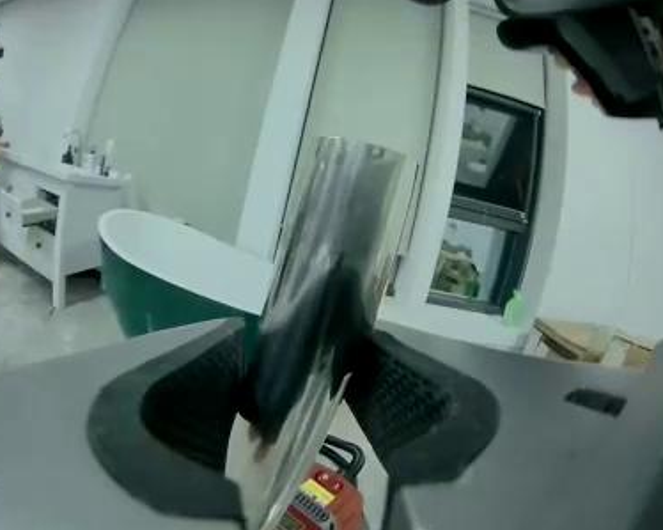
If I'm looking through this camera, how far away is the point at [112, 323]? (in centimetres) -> About 122cm.
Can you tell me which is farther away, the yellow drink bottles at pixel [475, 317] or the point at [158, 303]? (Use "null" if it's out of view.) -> null
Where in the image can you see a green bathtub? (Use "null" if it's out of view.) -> [179, 266]
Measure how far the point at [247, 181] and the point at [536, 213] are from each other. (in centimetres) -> About 193cm.
